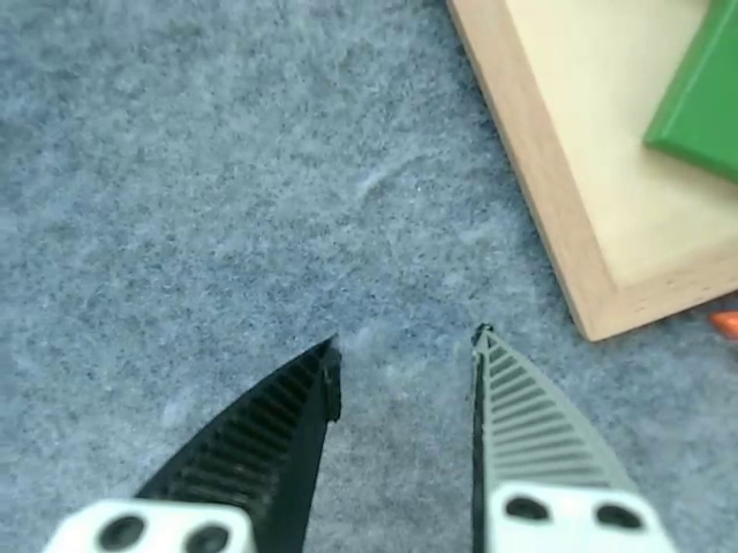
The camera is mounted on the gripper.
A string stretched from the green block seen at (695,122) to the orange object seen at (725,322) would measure 4.6 centimetres.
